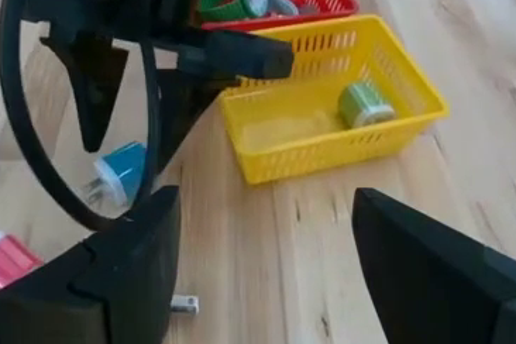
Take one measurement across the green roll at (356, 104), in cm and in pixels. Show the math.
Actual size ≈ 3.4 cm
Endpoints: (339, 109), (383, 98)
Size in pixels = sqrt((383 - 339)^2 + (109 - 98)^2) = 45 px
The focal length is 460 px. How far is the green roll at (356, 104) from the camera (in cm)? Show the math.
Distance from the camera = focal length * actual size / size in pixels = 460 * 3.4 / 45 = 34.8 cm
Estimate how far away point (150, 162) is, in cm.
27.4
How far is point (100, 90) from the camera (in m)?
0.307
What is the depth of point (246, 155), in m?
0.293
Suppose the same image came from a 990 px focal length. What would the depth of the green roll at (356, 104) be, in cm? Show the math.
Distance from the camera = focal length * actual size / size in pixels = 990 * 3.4 / 45 = 74.8 cm
